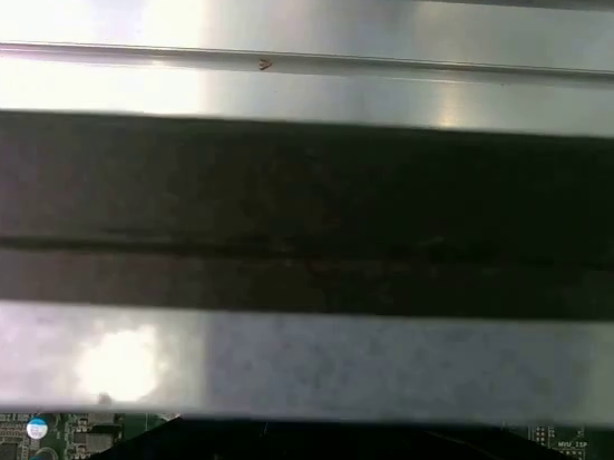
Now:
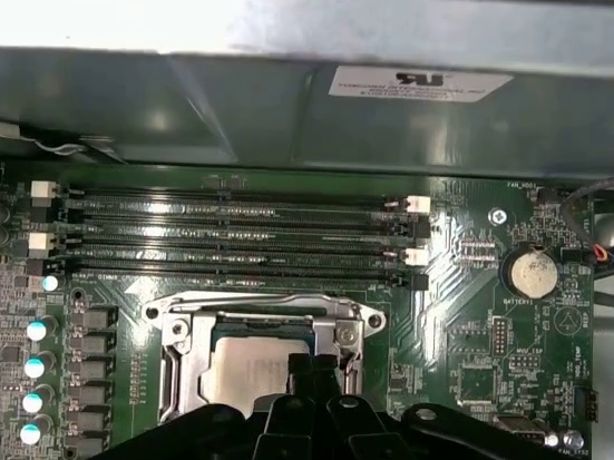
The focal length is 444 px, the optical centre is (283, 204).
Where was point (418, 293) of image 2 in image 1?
hidden
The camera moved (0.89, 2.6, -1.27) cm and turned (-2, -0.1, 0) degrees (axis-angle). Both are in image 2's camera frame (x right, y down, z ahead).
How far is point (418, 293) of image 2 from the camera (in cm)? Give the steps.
In image 1: hidden, so can't triangulate
Depth: about 18.9 cm
